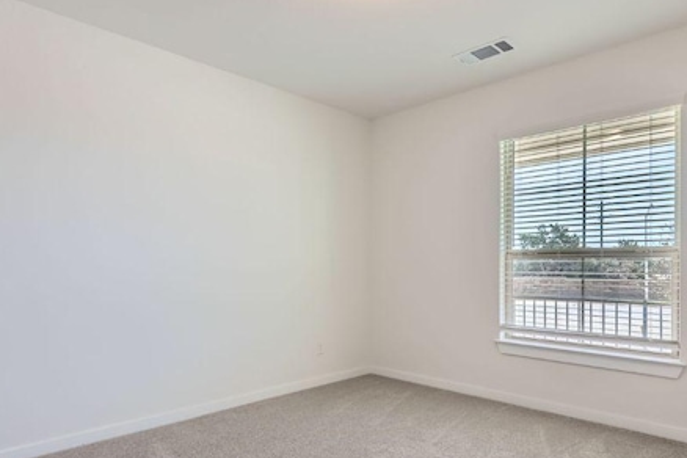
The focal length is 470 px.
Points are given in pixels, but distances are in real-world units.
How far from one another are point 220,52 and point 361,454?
2896mm

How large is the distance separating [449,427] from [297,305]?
1.63 metres

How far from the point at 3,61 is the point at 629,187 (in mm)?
4091

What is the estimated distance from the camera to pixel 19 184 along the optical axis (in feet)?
8.47

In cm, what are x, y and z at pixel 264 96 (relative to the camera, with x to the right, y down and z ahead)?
(-70, -113, 408)

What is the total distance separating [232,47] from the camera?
3.38 metres

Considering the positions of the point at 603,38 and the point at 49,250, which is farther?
the point at 603,38

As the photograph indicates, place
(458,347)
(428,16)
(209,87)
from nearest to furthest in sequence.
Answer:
(428,16) < (209,87) < (458,347)

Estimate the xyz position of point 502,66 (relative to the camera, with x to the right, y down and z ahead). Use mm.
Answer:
(1197, -1235, 3906)

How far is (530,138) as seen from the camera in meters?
4.07

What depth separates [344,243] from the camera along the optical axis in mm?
4764

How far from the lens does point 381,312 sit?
4901mm

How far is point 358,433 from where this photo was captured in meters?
3.14

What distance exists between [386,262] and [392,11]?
2508 millimetres

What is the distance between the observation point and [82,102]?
2896mm

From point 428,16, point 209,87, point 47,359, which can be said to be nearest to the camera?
point 47,359

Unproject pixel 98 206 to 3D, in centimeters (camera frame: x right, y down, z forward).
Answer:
(-160, -15, 292)

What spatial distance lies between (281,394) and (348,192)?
2.09 metres

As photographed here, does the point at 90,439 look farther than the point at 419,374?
No

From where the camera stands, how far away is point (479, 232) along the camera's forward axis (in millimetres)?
4269

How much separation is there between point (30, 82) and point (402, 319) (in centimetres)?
364

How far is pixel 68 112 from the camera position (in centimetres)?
282

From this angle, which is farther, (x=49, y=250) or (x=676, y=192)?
(x=676, y=192)
